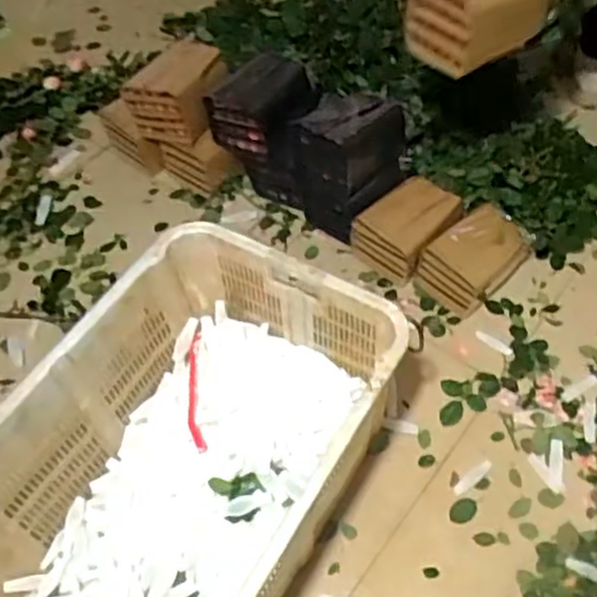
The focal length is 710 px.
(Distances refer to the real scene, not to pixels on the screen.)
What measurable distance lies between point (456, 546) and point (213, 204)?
104.4cm

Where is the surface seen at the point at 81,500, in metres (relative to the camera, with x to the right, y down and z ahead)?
(-0.372, 0.356, 1.347)

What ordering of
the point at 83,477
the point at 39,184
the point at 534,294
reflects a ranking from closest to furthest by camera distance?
the point at 83,477 → the point at 534,294 → the point at 39,184

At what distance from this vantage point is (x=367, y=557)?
128.6 cm

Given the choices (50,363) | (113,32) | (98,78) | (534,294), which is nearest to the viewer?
(50,363)

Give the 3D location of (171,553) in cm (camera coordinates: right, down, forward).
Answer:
(-20.5, 42.9, 126.3)

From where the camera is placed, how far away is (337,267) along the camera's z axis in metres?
1.728

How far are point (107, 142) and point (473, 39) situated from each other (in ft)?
3.647

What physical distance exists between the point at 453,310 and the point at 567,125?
2.362ft

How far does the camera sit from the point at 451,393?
1473 mm

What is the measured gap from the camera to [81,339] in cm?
120.8

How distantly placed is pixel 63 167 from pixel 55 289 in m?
0.443

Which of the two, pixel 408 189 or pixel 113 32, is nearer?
pixel 408 189

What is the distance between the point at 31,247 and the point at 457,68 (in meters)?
1.089

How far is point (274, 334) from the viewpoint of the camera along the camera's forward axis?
4.641 ft

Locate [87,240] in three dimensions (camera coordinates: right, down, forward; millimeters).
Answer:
(-496, -144, 1831)

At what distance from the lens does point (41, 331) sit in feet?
5.500

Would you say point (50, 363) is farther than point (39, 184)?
No

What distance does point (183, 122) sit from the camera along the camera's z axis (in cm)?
175.3

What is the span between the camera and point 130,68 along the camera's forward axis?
7.152ft

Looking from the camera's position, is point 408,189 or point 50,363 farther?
point 408,189

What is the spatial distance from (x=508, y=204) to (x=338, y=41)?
630 mm

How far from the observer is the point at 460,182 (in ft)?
5.557
